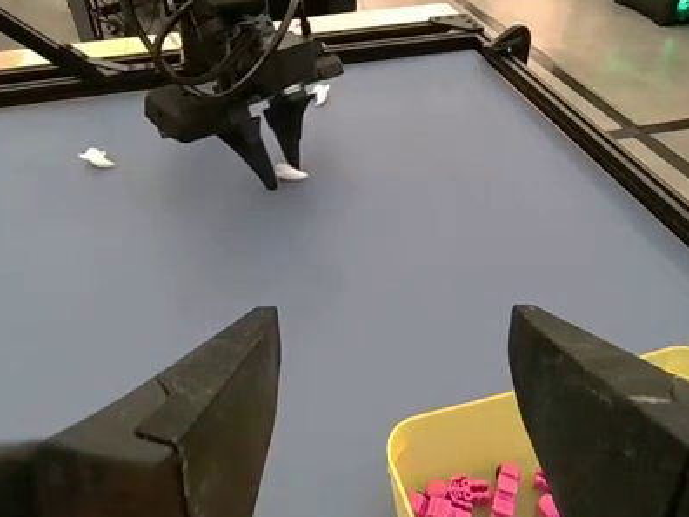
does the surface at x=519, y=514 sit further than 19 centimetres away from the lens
yes
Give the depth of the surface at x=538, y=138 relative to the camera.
58.9 centimetres
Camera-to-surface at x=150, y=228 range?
49.3 centimetres
